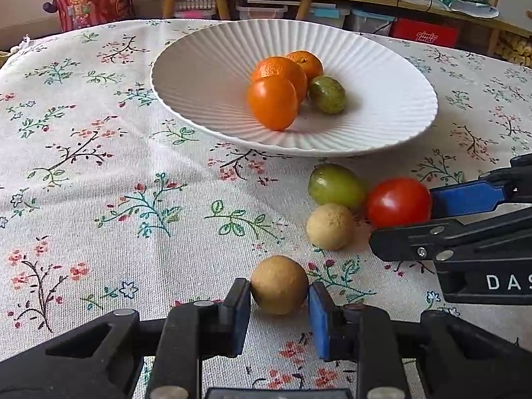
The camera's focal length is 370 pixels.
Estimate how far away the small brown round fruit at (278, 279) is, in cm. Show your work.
Actual size ~ 2.6 cm
Edge pixels: (275, 256), (285, 316)
Size in pixels = sqrt((285 - 275)**2 + (316 - 256)**2) = 61 px
Depth = focal length * actual size / size in pixels = 370 * 2.6 / 61 = 15.8 cm
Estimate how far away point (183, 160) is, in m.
0.231
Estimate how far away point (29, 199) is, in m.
0.192
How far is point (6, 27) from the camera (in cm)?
109.5
